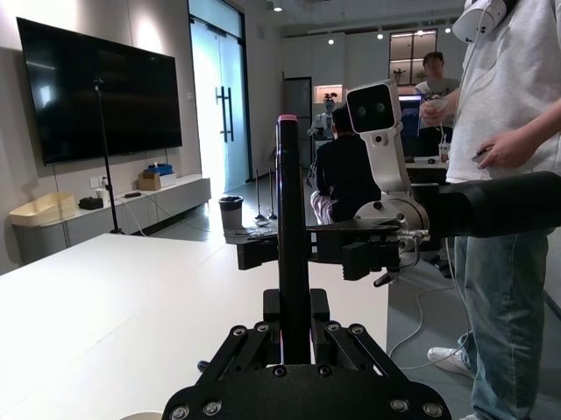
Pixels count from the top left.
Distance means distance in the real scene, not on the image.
distance from point column 164, row 112 to point column 286, row 290 is roughly 3.87 m
distance from point column 248, row 341 to point column 65, row 55 is roughly 3.23 m
distance from point column 111, row 23 to point column 131, row 22 is roughly 0.25 m
The distance between the lens and point column 131, row 22 is 3.27 m.
Weighing point column 164, row 112 against point column 514, row 280 for camera distance, the nearer is point column 514, row 280.
